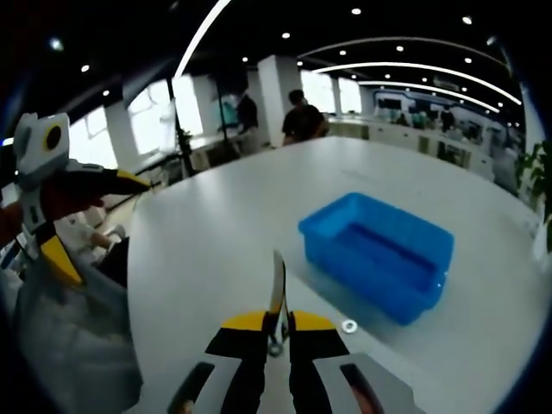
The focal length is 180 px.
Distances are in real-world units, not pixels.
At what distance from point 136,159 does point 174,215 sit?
12.784ft

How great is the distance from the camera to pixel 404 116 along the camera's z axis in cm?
341.4

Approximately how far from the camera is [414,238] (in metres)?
0.19

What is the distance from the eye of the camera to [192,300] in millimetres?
192

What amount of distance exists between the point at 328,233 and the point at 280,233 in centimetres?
7.7

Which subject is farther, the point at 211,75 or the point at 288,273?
the point at 211,75

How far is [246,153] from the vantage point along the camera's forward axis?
89.12 inches

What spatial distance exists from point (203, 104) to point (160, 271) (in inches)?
173.36

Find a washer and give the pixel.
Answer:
(349, 325)

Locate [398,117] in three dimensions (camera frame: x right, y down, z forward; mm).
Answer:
(3230, -2790, 3543)

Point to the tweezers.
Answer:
(279, 280)

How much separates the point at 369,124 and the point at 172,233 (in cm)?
280.6

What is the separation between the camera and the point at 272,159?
0.69 meters

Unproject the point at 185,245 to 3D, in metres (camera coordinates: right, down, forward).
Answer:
(-0.163, 0.043, 0.289)

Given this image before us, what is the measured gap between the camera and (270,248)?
258 mm

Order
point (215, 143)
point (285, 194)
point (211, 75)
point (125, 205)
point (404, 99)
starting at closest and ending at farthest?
point (285, 194)
point (211, 75)
point (215, 143)
point (125, 205)
point (404, 99)

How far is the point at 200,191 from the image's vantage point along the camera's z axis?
1.649ft

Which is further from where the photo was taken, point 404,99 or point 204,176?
point 404,99

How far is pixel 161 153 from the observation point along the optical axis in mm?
779

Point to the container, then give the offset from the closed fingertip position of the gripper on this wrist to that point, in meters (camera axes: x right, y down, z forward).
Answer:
(380, 249), offset (0.137, -0.023, 0.095)
